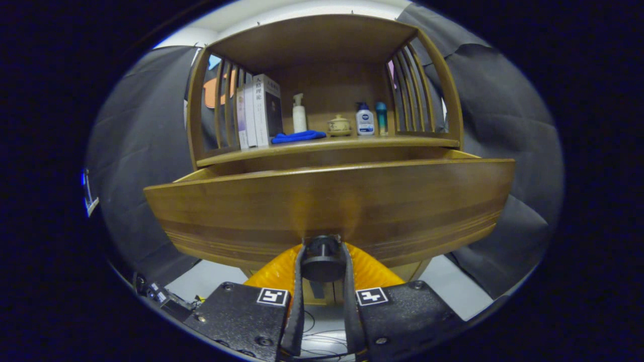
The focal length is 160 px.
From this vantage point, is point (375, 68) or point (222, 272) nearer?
point (222, 272)

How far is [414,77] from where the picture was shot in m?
0.298

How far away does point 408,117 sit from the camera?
418 millimetres

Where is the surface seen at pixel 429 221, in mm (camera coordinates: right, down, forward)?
(112, 48, 146)

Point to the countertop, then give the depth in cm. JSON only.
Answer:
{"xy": [327, 143], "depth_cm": 24.1}

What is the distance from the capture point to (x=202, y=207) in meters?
0.143

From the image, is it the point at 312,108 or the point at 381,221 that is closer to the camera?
the point at 381,221

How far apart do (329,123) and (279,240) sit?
44.9 centimetres

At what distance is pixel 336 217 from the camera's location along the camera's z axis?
0.144m

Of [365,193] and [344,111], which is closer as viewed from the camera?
[365,193]

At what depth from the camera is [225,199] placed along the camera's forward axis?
140 millimetres

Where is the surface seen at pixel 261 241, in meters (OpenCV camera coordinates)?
(-0.071, 0.072, 0.155)

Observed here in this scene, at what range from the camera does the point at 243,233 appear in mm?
153

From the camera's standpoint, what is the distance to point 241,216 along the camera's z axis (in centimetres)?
14.6

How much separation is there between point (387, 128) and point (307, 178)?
0.515m

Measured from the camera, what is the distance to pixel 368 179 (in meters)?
0.131

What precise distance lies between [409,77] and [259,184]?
20.81 inches

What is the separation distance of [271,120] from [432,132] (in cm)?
45.9
